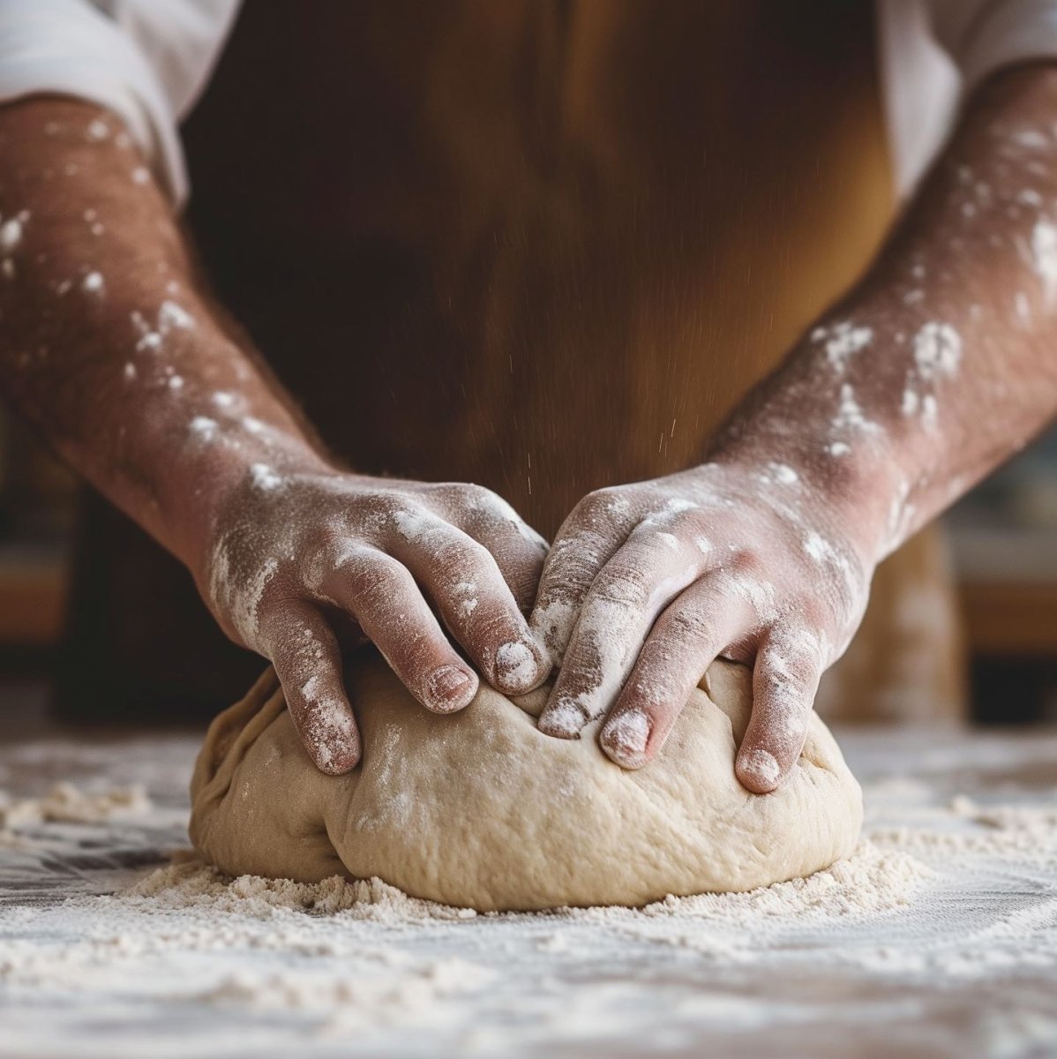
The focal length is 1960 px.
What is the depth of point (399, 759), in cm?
77.2
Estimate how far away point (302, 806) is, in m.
0.785
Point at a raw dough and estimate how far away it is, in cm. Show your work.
Location: (513, 799)
Edge pixels: (196, 789), (858, 815)
Size in the image = sqrt((858 - 196)^2 + (815 - 789)^2) = 663 px
Real size ≈ 26.0 cm
Distance from the camera = focal length * real size / size in the image = 1960 * 26.0 / 663 = 76.9 cm
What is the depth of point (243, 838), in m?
0.800
